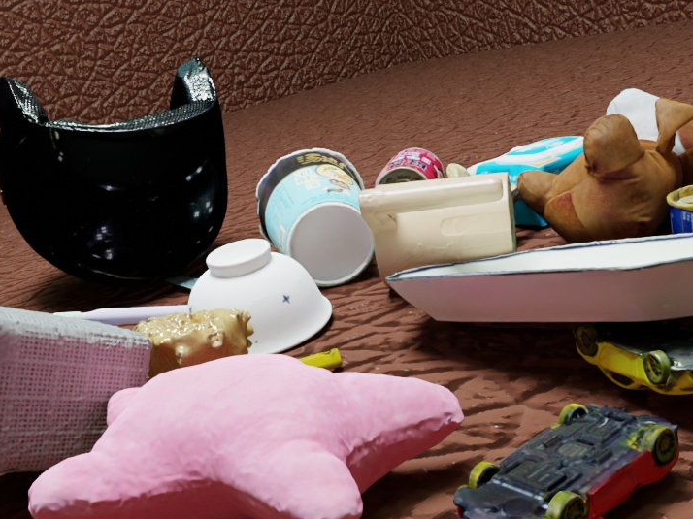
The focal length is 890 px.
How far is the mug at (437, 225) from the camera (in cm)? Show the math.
Endpoints: (369, 228), (513, 201)
True span ≈ 11.3 cm
Span in pixels = √((513 - 369)² + (228 - 201)²) = 147 px
Distance = focal length · true span / span in pixels = 890 · 11.3 / 147 = 68.4 cm
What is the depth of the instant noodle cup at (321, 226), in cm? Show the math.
Endpoints: (321, 148), (321, 287)
True span ≈ 12.7 cm
Span in pixels = 287 - 148 = 139 px
Distance = focal length · true span / span in pixels = 890 · 12.7 / 139 = 81.3 cm
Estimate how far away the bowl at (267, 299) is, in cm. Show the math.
Endpoints: (208, 253), (319, 332)
True span ≈ 10.5 cm
Span in pixels = √((319 - 208)² + (332 - 253)²) = 136 px
Distance = focal length · true span / span in pixels = 890 · 10.5 / 136 = 68.7 cm
